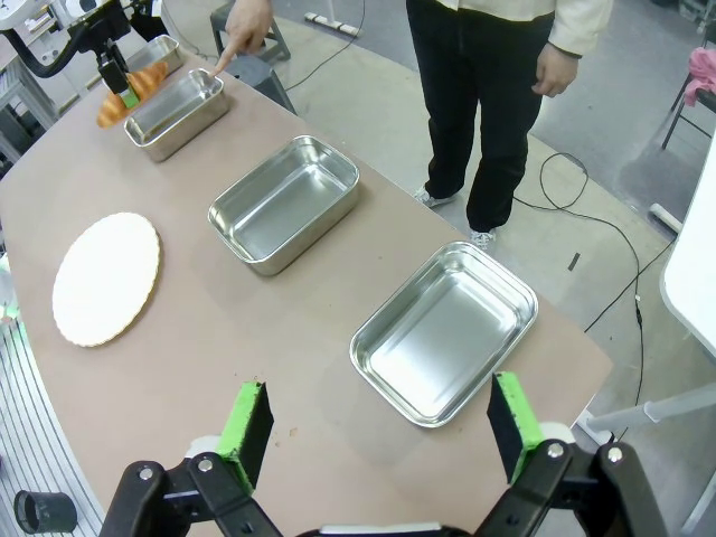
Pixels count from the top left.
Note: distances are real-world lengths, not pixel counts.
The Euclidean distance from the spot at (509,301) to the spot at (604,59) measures 244.4 centimetres.
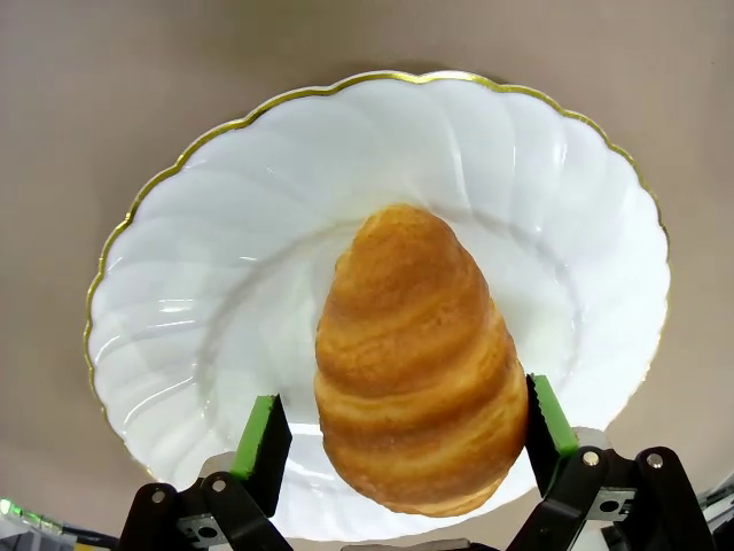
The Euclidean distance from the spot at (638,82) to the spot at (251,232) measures 12.8 centimetres.
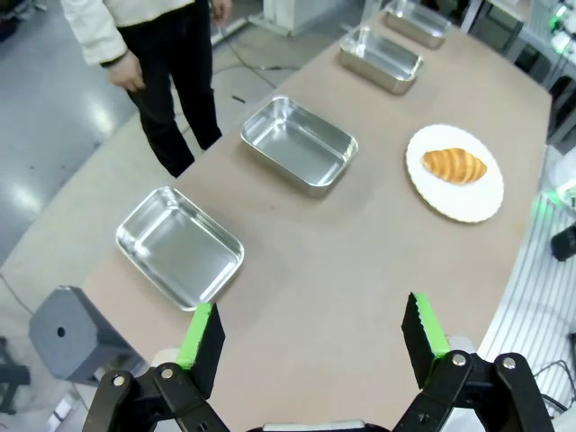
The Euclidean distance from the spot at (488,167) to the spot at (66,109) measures 236.3 centimetres.
